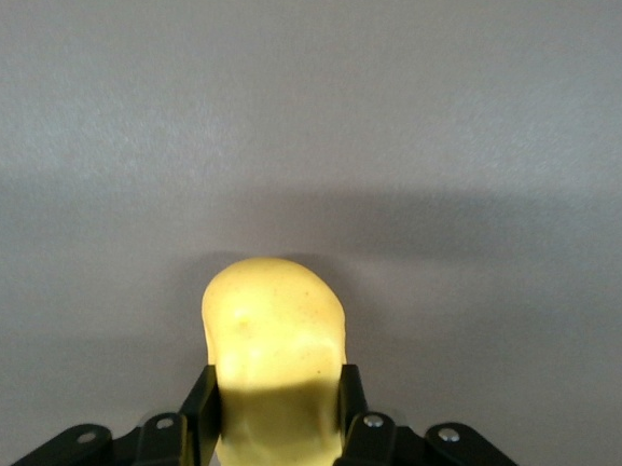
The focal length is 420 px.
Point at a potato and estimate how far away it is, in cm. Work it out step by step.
Pixel: (274, 318)
Opposite edges: (218, 384), (339, 371)
Apparent span = √((339 − 218)² + (384 − 371)²) = 122 px
Physical span ≈ 4.3 cm
Depth = focal length × physical span / apparent span = 420 × 4.3 / 122 = 14.8 cm
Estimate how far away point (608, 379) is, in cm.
18.5
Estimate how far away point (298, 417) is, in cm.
14.6
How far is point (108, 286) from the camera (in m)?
0.172
